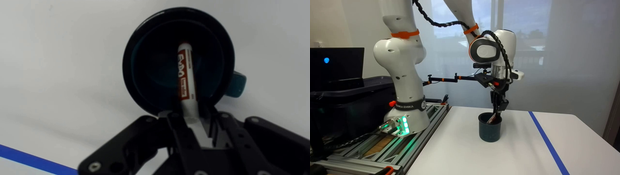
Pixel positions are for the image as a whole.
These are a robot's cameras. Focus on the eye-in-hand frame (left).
(1) Planning a pinch grasp: is the marker near <187, 77> narrower than the 0.03 m finger gap?
[a] No [b] Yes
Solution: [b]
